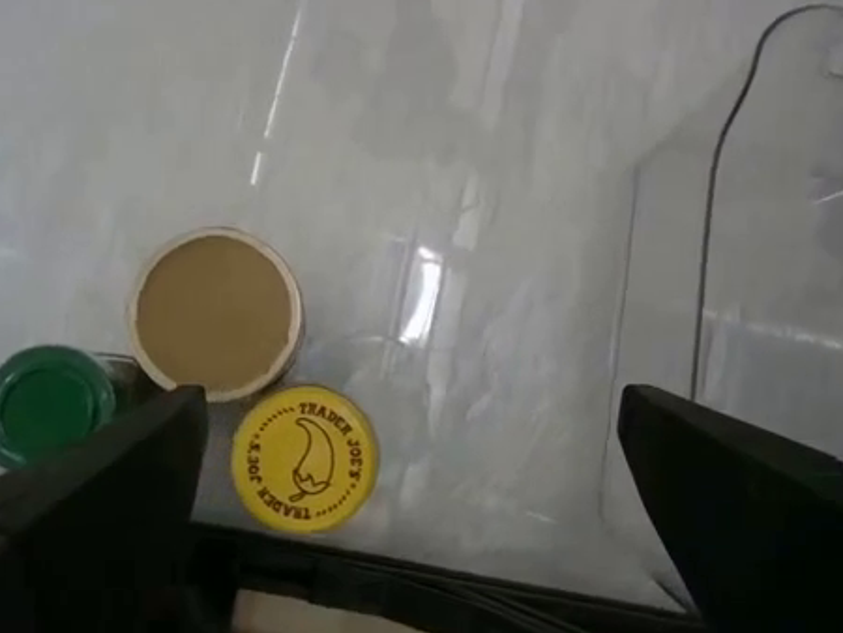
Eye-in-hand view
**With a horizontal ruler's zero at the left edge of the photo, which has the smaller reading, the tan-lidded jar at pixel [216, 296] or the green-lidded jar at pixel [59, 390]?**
The green-lidded jar

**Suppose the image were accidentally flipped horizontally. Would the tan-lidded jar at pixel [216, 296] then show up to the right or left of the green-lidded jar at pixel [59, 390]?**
Left

